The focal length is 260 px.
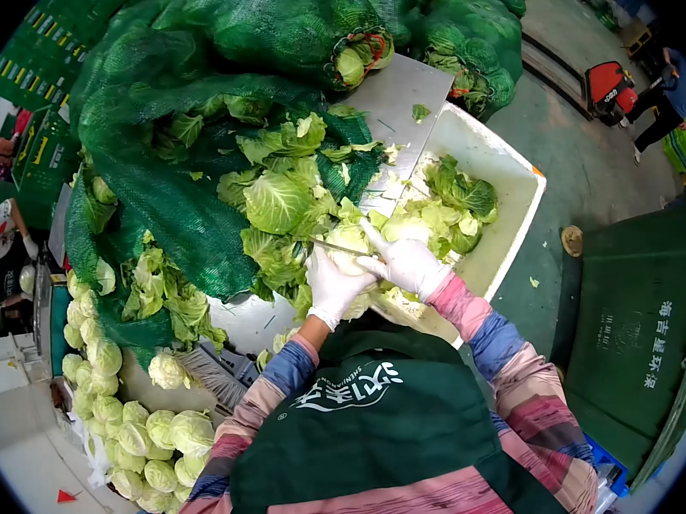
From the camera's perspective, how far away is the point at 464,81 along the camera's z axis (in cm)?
60.8

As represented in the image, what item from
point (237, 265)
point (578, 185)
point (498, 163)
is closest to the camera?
point (237, 265)

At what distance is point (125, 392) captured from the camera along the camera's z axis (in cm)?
59.6

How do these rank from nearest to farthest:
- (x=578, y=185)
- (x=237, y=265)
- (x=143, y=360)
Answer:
(x=237, y=265)
(x=143, y=360)
(x=578, y=185)

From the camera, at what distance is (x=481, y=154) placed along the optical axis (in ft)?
2.567

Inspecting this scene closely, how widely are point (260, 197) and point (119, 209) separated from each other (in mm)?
576

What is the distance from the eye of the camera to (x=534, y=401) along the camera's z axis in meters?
0.208

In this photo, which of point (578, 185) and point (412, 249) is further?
point (578, 185)

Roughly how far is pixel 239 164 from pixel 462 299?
57.3 centimetres

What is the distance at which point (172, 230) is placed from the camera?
1.565ft

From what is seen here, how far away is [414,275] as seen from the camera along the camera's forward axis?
37.7 centimetres

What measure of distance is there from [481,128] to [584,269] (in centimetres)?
106.2

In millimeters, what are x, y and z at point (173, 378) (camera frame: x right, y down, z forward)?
(-440, 316, 527)

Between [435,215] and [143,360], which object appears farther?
[435,215]

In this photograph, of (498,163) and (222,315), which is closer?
(222,315)

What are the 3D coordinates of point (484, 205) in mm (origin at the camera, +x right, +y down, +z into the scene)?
(571, -211, 938)

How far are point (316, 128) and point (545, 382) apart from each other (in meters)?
0.591

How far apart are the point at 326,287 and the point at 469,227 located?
2.375ft

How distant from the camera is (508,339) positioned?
0.977ft

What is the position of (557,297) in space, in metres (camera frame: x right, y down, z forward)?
(1.380, 0.250, 1.263)

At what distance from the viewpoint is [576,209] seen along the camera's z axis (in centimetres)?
129.0

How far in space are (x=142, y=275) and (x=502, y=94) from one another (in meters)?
1.195

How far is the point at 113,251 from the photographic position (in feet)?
2.011
